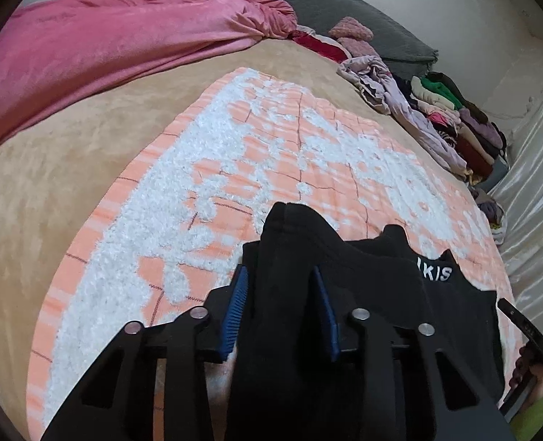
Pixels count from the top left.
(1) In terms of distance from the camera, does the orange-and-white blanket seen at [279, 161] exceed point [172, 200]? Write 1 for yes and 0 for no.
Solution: 1
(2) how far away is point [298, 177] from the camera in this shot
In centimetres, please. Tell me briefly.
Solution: Roughly 23.8 centimeters from the viewpoint.
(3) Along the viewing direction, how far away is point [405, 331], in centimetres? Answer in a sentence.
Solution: The camera is 6.1 centimeters from point [405, 331].
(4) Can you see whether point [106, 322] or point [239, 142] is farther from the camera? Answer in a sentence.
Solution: Point [239, 142] is more distant.
